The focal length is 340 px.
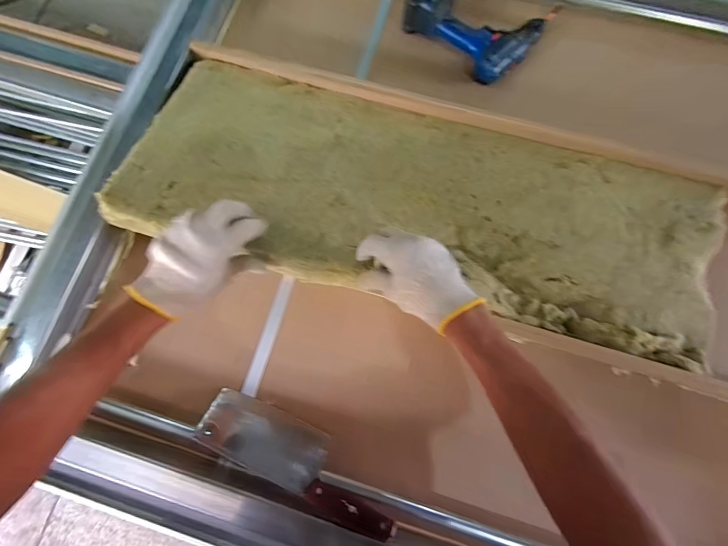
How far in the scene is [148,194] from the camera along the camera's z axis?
48.3 cm

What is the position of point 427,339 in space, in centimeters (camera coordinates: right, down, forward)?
(9.8, 10.3, 53.0)

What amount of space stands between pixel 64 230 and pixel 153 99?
26.7 centimetres

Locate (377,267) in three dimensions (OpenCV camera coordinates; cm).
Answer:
(1.7, -0.7, 45.3)

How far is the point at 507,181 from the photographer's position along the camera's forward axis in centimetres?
54.8

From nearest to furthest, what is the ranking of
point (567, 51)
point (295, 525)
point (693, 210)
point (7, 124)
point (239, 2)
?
point (295, 525) < point (693, 210) < point (567, 51) < point (239, 2) < point (7, 124)

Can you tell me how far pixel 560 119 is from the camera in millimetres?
623

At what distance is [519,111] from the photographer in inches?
26.14

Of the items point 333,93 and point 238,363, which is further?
point 238,363

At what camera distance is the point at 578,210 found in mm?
535

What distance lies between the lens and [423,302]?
0.38m

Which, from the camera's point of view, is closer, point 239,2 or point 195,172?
point 195,172

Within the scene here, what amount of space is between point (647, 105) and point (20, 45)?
1463mm

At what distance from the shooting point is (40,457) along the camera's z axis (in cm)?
30.7

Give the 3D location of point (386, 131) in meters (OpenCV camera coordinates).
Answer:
(0.037, -0.235, 0.569)

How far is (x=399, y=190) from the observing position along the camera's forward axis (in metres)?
0.54

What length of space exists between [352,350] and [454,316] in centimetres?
25.0

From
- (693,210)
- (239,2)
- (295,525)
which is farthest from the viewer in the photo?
(239,2)

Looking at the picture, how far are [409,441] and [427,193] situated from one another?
1.252 feet

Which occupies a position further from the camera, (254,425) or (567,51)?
(567,51)

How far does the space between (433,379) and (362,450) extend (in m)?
0.15

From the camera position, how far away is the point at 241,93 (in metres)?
0.58

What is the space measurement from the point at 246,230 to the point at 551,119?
0.58 metres
